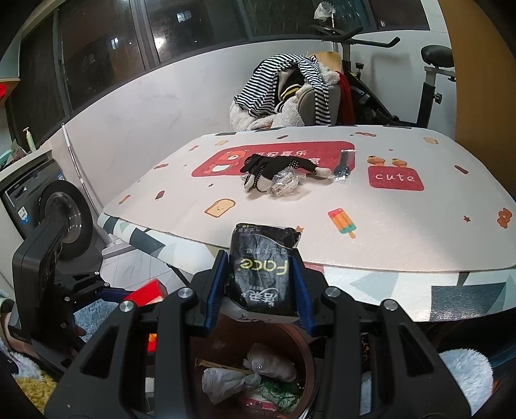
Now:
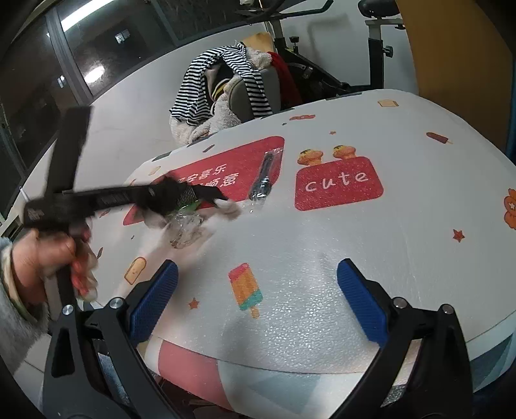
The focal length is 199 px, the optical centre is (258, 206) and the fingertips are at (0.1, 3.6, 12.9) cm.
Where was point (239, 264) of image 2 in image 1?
[336, 208]
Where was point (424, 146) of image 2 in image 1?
[451, 172]
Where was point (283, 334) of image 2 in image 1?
[375, 249]
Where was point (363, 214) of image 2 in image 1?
[412, 197]
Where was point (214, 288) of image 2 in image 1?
[316, 220]
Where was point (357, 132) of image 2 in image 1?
[408, 153]
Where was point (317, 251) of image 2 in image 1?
[387, 209]
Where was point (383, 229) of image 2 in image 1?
[424, 206]
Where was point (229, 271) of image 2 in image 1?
[327, 211]
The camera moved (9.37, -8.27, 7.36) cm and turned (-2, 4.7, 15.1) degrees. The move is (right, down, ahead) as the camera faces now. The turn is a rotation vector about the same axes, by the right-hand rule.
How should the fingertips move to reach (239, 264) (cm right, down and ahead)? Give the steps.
In image 1: (336, 208)
Lens distortion: small
Corrected for the turn = (336, 208) rotated by (2, -4.7, -15.1) degrees = (315, 183)
Disparity in y = 183 - 264 = -81 px
Pixels from centre = 183 - 206 = -23 px
Depth = (focal length × move down - pixels from centre × move ahead) / disparity = (199 × (-8.27) - (-23) × 7.36) / (-81) = (-1645.73 - (-169.28)) / (-81) = -1476.45 / (-81) = 18.2 cm
Right of the camera ≈ -1.8 cm
Down from the camera ≈ 5.5 cm
Offset = (right, down, depth) - fingertips = (-1.8, 5.5, 18.2) - (0.1, 3.6, 12.9) = (-1.9, 1.9, 5.3) cm
If I closed now, would that point be between the fingertips? no
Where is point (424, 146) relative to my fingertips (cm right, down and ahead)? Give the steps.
In image 1: (451, 172)
Lens distortion: too large to triangulate
Depth ≈ 18.0 cm
Right of the camera ≈ 21.4 cm
Down from the camera ≈ -7.8 cm
Offset = (right, down, depth) - fingertips = (21.4, -7.8, 18.0) - (0.1, 3.6, 12.9) = (21.3, -11.4, 5.1) cm
If I closed now, would that point be between the fingertips? no
